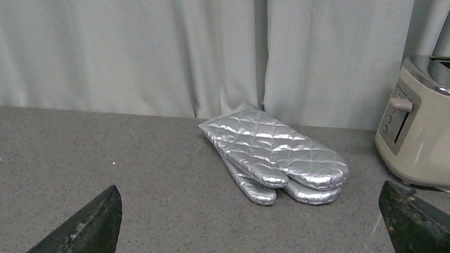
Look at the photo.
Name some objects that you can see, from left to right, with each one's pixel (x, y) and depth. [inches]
- silver quilted oven mitt: [253, 144]; 22.5 in
- silver quilted oven mitt: [259, 194]; 19.1 in

